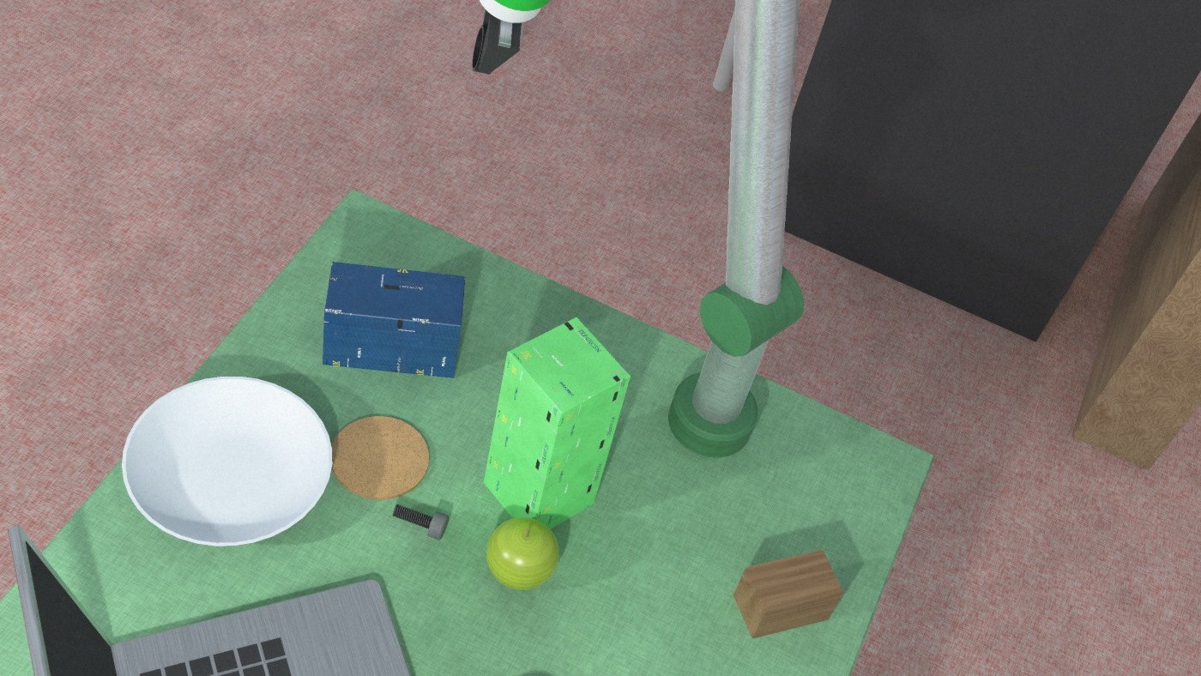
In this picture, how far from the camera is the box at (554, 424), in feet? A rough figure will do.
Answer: 4 feet
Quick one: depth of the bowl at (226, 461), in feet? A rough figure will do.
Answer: 4 feet
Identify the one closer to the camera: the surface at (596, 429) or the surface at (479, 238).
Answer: the surface at (596, 429)
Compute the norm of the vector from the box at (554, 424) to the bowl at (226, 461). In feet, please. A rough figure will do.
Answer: 1 foot
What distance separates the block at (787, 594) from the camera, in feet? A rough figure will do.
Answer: 4 feet
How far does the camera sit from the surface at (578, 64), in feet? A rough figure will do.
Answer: 9 feet
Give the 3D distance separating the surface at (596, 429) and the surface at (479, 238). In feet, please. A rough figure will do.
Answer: 4 feet
